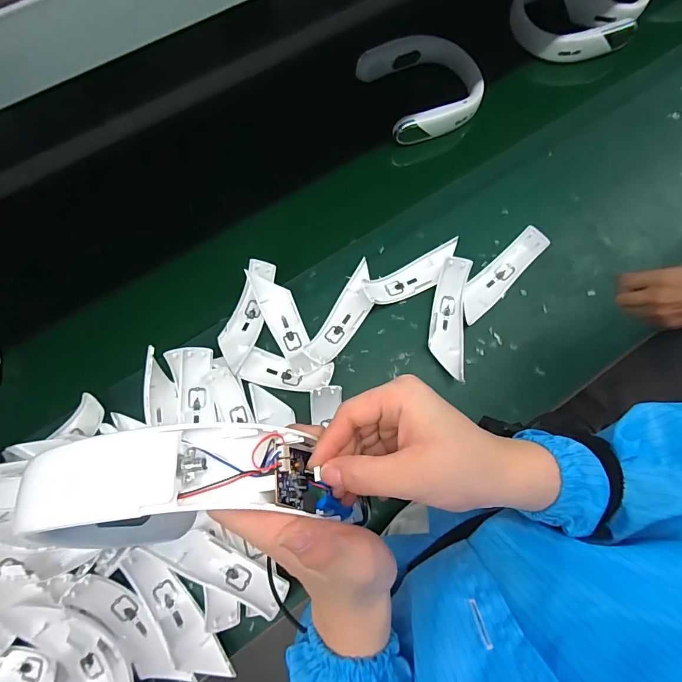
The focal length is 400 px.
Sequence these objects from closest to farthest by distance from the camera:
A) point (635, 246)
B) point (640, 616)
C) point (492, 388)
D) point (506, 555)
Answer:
1. point (640, 616)
2. point (506, 555)
3. point (492, 388)
4. point (635, 246)

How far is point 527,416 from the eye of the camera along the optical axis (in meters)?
0.576

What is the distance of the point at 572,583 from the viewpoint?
0.231 meters

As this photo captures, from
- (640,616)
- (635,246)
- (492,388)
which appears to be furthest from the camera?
(635,246)

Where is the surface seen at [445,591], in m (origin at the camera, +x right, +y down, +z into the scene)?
(0.066, 0.158, 0.251)

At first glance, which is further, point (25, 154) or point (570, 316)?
point (25, 154)

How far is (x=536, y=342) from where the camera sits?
617 millimetres

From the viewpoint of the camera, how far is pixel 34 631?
1.511 ft

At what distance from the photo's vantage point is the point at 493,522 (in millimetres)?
283

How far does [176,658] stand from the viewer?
0.468 m

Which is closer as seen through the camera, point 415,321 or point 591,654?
point 591,654

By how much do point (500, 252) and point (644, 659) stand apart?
1.888ft

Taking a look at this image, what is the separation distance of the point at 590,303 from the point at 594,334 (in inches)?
2.29

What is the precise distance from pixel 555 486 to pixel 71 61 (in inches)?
14.61

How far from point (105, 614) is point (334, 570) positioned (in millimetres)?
478

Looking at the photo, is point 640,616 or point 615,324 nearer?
point 640,616

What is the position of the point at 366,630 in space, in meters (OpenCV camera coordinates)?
(0.014, 0.163, 0.224)

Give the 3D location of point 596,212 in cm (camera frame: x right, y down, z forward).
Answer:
(44.0, -22.2, 68.5)

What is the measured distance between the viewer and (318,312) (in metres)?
0.622

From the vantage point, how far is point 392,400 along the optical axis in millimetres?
229

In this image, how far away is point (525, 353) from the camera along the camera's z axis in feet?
2.007

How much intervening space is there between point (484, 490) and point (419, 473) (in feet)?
0.128

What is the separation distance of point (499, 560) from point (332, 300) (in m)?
0.439
